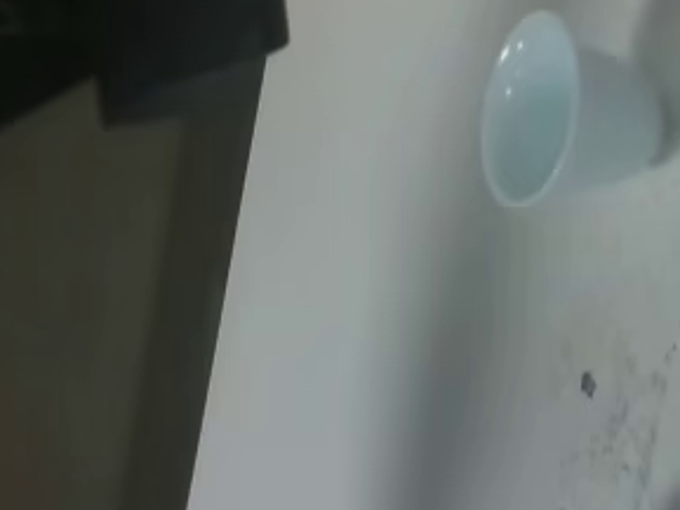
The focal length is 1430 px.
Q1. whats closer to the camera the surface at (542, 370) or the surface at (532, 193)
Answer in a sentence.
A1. From the camera's viewpoint, the closer of the surface at (542, 370) and the surface at (532, 193) is the surface at (532, 193).

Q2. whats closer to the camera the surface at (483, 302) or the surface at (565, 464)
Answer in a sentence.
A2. From the camera's viewpoint, the closer of the surface at (483, 302) and the surface at (565, 464) is the surface at (565, 464).

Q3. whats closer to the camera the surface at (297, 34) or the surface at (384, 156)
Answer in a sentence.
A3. From the camera's viewpoint, the closer of the surface at (297, 34) and the surface at (384, 156) is the surface at (384, 156).

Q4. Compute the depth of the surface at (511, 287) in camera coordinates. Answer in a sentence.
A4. The range from the camera to the surface at (511, 287) is 49.3 cm.

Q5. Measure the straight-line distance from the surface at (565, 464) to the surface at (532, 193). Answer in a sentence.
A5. The direct distance between the surface at (565, 464) and the surface at (532, 193) works out to 9.4 cm.

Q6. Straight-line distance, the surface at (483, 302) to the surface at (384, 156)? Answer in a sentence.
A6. The actual distance between the surface at (483, 302) and the surface at (384, 156) is close to 12.6 cm.

